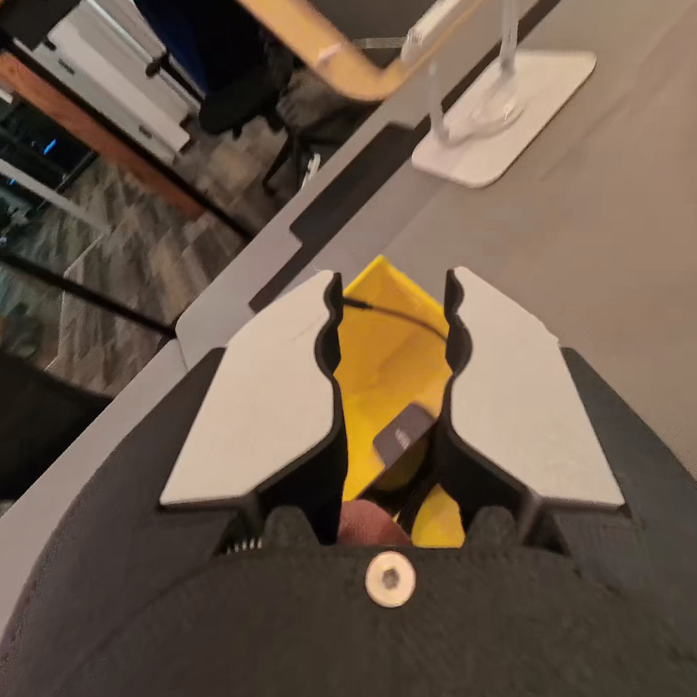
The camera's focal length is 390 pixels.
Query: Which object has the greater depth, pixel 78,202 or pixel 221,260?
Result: Pixel 78,202
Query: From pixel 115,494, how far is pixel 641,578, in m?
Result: Approx. 0.078 m
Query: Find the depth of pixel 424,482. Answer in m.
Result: Approx. 0.339 m
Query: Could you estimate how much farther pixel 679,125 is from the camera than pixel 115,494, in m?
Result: Approx. 0.259 m
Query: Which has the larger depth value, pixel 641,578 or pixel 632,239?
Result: Pixel 632,239
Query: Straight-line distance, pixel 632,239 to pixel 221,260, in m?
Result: Approx. 2.235 m
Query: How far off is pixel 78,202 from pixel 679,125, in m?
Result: Approx. 6.229 m
